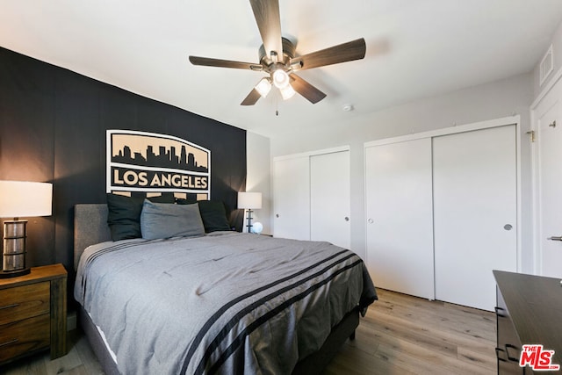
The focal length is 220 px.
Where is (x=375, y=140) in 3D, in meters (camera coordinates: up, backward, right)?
(0.67, -3.14, 1.33)

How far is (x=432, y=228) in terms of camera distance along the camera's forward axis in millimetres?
2701

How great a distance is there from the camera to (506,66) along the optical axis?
2090 mm

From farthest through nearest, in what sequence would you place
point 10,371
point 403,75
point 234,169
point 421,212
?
point 234,169, point 421,212, point 403,75, point 10,371

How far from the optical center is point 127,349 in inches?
40.4

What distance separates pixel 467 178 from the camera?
8.25 feet

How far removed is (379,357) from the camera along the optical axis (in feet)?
5.54

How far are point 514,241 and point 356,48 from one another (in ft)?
8.22

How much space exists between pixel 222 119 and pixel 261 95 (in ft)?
5.52

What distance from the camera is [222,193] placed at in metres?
3.50

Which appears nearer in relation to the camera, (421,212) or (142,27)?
(142,27)

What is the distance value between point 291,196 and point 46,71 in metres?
3.32

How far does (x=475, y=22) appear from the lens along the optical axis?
1571 mm

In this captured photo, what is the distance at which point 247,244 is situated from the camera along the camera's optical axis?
204cm

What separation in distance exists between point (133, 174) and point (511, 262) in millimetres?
4126

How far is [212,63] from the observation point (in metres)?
1.63

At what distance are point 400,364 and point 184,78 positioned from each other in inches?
122

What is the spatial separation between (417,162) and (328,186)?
1281mm

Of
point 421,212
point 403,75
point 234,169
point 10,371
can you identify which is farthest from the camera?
point 234,169

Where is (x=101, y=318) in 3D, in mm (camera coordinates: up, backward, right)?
(-782, -1332, -1073)

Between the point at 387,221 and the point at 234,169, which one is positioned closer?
the point at 387,221

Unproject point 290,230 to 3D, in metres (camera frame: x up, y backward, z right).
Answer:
(-0.78, -4.05, 0.17)

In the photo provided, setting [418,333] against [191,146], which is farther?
[191,146]
